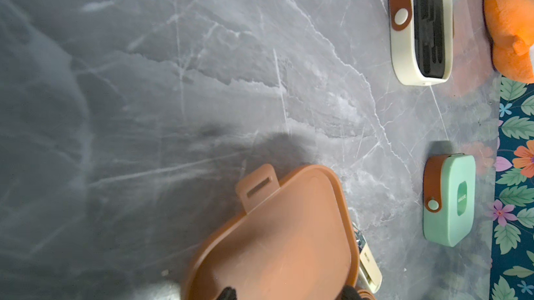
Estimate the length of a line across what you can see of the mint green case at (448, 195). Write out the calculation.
Actual size ≈ 10.4 cm
Opposite edges: (447, 245), (450, 155)
Apparent size = sqrt((450 - 447)^2 + (245 - 155)^2) = 90 px
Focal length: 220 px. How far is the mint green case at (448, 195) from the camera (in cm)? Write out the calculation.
Depth = focal length * actual size / apparent size = 220 * 10.4 / 90 = 25.4 cm
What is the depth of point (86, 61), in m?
0.08
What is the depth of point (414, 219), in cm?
26.6
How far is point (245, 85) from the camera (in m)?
0.12
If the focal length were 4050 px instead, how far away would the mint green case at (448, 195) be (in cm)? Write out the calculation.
Depth = focal length * actual size / apparent size = 4050 * 10.4 / 90 = 468.0 cm
